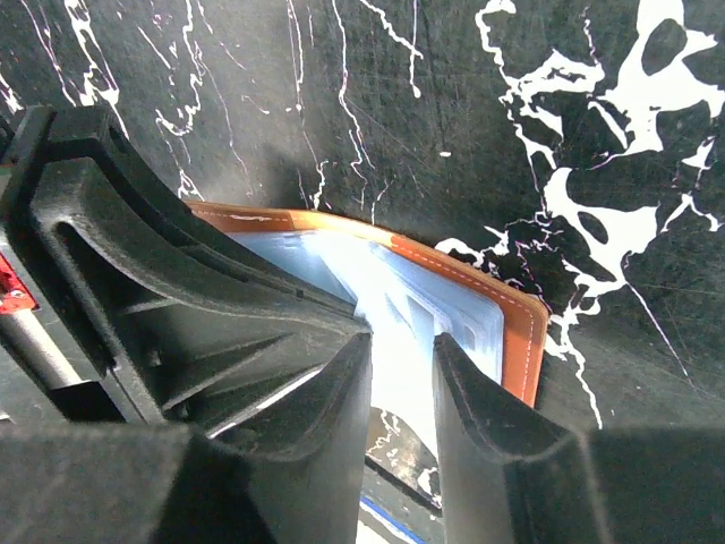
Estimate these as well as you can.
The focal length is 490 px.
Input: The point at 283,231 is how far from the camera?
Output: Estimated at 19.2 centimeters.
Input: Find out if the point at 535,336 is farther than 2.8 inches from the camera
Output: yes
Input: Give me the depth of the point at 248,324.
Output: The point at 248,324 sits about 16.6 centimeters away.
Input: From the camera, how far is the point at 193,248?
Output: About 15.2 centimeters from the camera.
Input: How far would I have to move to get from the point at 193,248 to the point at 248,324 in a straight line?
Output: About 3.1 centimeters.
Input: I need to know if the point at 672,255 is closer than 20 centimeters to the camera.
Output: yes
